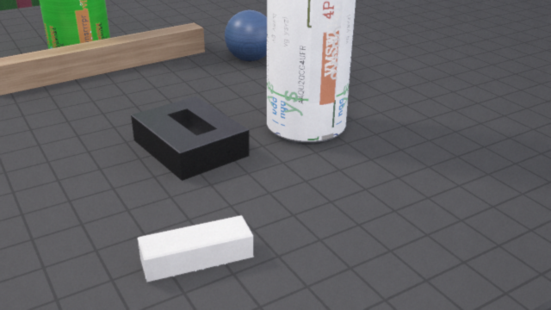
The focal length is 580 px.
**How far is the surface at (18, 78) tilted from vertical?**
~0 deg.

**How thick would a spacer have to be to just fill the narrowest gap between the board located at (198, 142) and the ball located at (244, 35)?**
~10.3 cm.

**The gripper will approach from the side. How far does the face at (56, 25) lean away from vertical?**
~0 deg.

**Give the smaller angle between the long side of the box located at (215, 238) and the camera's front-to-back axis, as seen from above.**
~69 deg.

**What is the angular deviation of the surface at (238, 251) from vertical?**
~0 deg.

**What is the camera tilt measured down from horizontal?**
~30 deg.

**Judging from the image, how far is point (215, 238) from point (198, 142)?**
~8.5 cm.

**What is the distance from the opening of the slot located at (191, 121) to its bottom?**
~1.0 cm.

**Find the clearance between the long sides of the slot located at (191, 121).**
~1.5 cm.

